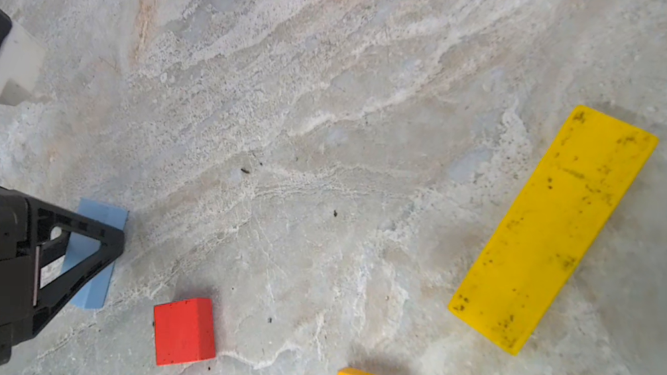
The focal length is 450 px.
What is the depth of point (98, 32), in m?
0.32
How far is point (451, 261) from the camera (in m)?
0.20
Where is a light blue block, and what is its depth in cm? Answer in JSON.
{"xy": [89, 297], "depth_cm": 27.0}
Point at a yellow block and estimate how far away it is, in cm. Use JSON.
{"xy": [598, 154], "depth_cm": 16.6}
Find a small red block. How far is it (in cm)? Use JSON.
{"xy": [182, 320], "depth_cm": 23.3}
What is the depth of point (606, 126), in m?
0.17
